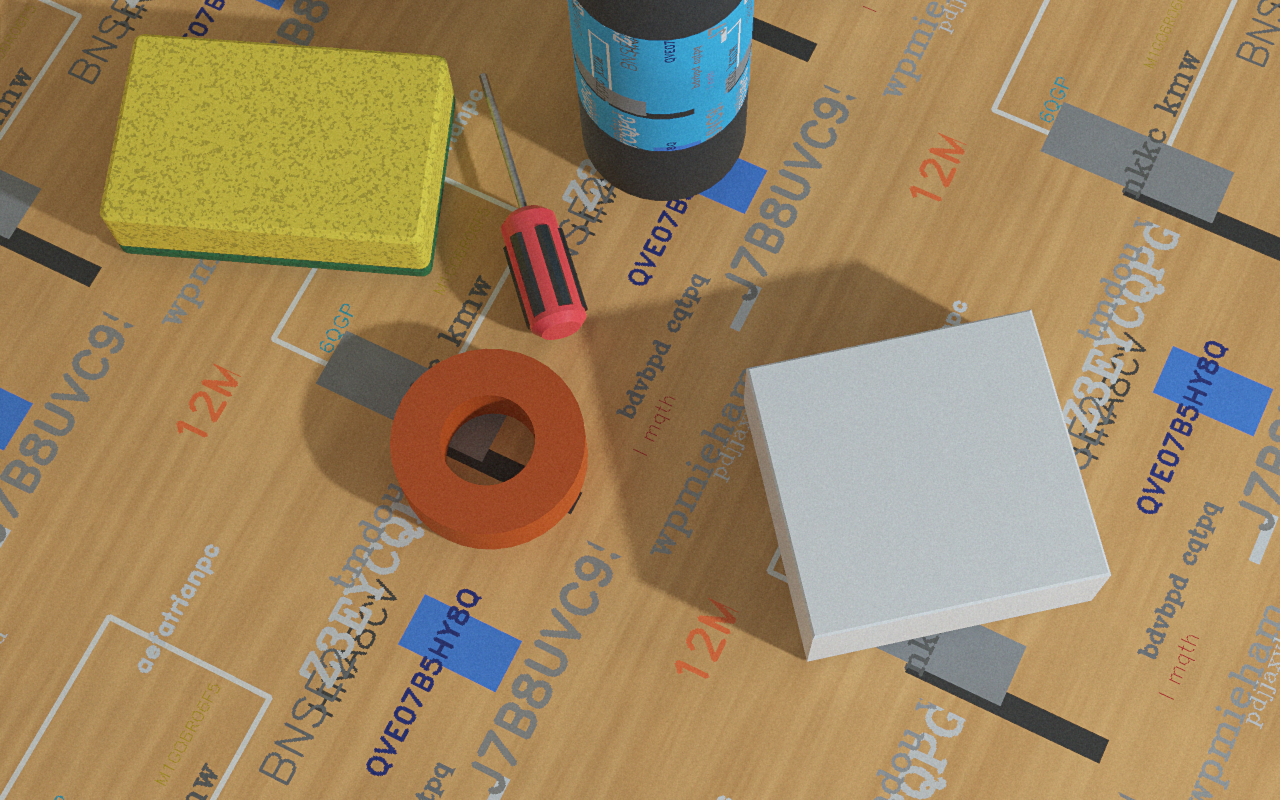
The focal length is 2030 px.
The sponge at (280, 155) to the screwdriver at (538, 255), how far? (Unit: mm) Tell me briefly. It's about 97 millimetres.
The box at (922, 485) to the spot at (260, 327), how far? (Unit: mm) Tell me briefly. It's about 240 millimetres.
The spot at (244, 157) to the spot at (370, 144), how far? (Unit: mm) Tell me briefly. It's about 44 millimetres.
